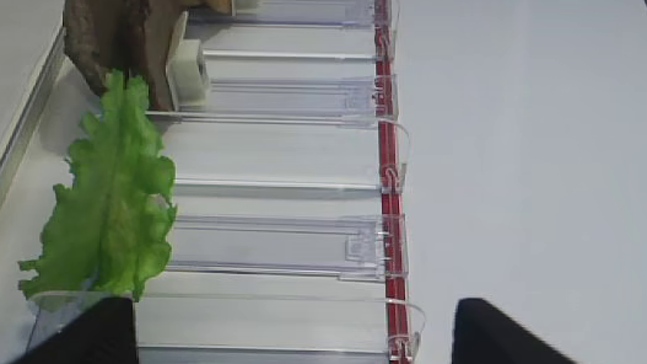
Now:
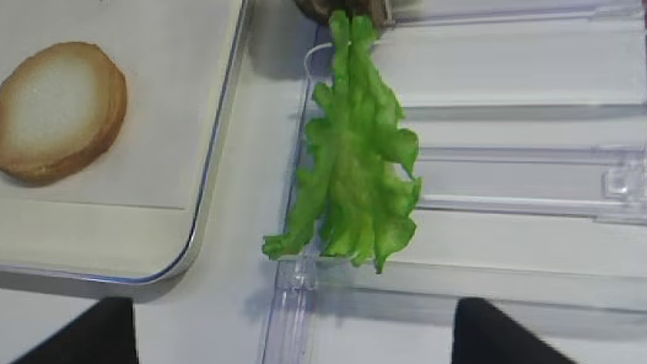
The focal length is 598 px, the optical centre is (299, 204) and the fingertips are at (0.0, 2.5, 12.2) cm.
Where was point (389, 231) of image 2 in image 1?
[148, 260]
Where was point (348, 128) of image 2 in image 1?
[118, 170]
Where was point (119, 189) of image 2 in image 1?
out of view
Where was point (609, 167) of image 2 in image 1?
[350, 236]
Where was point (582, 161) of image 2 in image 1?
[329, 231]
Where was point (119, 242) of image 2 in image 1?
out of view
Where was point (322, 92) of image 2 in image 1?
[89, 121]
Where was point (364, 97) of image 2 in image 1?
[132, 139]
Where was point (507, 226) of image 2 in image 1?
[268, 284]
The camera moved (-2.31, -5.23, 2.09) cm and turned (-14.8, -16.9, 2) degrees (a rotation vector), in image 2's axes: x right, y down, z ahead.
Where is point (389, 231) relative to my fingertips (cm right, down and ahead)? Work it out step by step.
Match in image 1: (148, 260)
Lens distortion: small
Without the rotation = (148, 260) rotated by (14.8, 16.9, -2) degrees = (327, 106)
Shift in y = 106 - 231 = -125 px
Pixels from centre = 106 - 204 = -98 px
Depth = (focal length · move down - pixels from centre · move ahead) / shift = (598 · (-5.23) - (-98) · 2.09) / (-125) = (-3127.54 - (-204.82)) / (-125) = -2922.72 / (-125) = 23.4 cm
Right of the camera = (x - centre x) · depth / focal length = (389 - 299) · 23.4 / 598 = 3.5 cm
Down from the camera = (y - centre y) · depth / focal length = (231 - 204) · 23.4 / 598 = 1.1 cm
Offset = (right, down, depth) - fingertips = (3.5, 1.1, 23.4) - (0.0, 2.5, 12.2) = (3.5, -1.4, 11.2) cm
Between the fingers? no
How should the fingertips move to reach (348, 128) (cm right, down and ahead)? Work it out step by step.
Match in image 1: (118, 170)
Lens distortion: small
Without the rotation = (118, 170) rotated by (14.8, 16.9, -2) degrees = (293, 17)
Shift in y = 17 - 128 = -111 px
Pixels from centre = 17 - 204 = -187 px
Depth = (focal length · move down - pixels from centre · move ahead) / shift = (598 · (-5.23) - (-187) · 2.09) / (-111) = (-3127.54 - (-390.83)) / (-111) = -2736.71 / (-111) = 24.7 cm
Right of the camera = (x - centre x) · depth / focal length = (348 - 299) · 24.7 / 598 = 2.0 cm
Down from the camera = (y - centre y) · depth / focal length = (128 - 204) · 24.7 / 598 = -3.1 cm
Offset = (right, down, depth) - fingertips = (2.0, -3.1, 24.7) - (0.0, 2.5, 12.2) = (2.0, -5.6, 12.5) cm
Between the fingers? no
